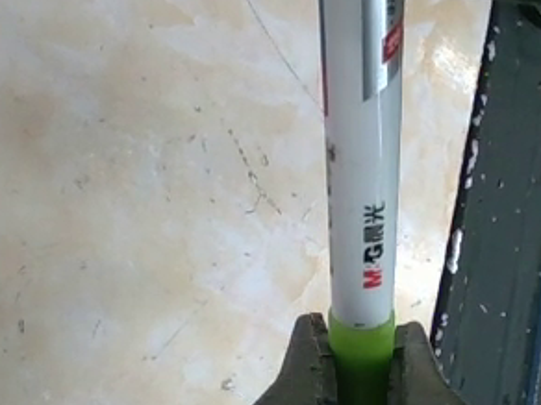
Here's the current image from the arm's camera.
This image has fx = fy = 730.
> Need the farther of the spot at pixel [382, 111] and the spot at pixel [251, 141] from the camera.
the spot at pixel [251, 141]
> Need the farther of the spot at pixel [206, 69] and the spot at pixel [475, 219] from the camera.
the spot at pixel [475, 219]
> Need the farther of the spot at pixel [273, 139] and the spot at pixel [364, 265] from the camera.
the spot at pixel [273, 139]
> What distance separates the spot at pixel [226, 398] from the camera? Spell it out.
twenty-three centimetres
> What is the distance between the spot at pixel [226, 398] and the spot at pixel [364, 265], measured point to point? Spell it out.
fourteen centimetres
